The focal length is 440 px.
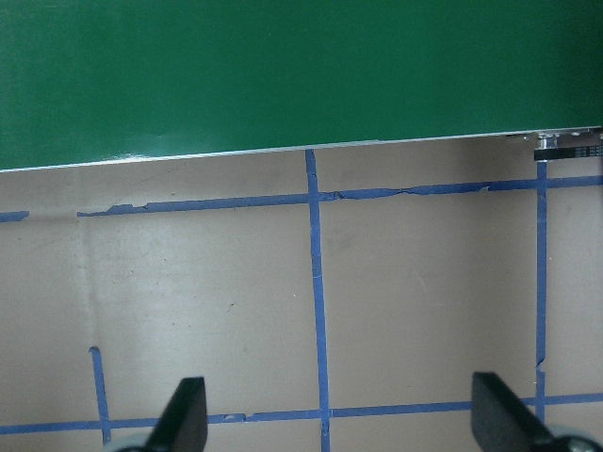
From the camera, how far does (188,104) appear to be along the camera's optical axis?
1.225 ft

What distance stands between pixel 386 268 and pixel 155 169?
0.264m

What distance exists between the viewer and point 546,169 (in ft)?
1.481

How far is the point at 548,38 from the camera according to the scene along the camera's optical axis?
36.8 centimetres

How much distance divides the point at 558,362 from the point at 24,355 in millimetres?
586

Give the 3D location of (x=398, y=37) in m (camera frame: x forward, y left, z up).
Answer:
(0.368, -0.077, 0.157)

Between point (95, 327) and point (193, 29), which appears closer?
point (193, 29)

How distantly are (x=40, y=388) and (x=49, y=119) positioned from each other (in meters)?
0.301

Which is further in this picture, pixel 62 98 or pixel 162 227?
pixel 162 227

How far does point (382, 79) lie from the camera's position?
37.1 centimetres

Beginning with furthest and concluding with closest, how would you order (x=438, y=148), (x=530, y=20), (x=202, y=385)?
(x=438, y=148)
(x=530, y=20)
(x=202, y=385)

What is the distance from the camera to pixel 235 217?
458mm

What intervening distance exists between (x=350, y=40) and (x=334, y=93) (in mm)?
46

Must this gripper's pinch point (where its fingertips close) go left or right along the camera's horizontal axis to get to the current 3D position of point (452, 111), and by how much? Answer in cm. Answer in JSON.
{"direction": "right", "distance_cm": 11.4}

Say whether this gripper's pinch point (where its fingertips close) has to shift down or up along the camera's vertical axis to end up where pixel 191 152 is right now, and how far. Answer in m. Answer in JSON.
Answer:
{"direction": "up", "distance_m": 0.122}

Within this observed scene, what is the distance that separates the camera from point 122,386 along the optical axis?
479 mm

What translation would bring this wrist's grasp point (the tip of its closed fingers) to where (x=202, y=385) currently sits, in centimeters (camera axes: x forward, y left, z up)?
(-1.9, 4.5, 0.8)

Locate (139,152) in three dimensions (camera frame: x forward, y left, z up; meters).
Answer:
(0.378, 0.145, 0.062)

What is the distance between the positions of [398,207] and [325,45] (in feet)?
0.588

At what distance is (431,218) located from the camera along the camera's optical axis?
45.8 centimetres

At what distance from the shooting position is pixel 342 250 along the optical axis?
0.462 meters

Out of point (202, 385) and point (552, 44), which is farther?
point (552, 44)

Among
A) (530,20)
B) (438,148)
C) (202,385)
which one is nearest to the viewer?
(202,385)

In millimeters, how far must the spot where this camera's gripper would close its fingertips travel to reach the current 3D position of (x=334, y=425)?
365

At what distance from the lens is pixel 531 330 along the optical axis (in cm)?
47.1

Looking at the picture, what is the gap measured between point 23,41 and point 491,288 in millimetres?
504

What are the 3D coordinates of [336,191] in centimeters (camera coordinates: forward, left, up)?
(45.5, -3.1, 3.3)
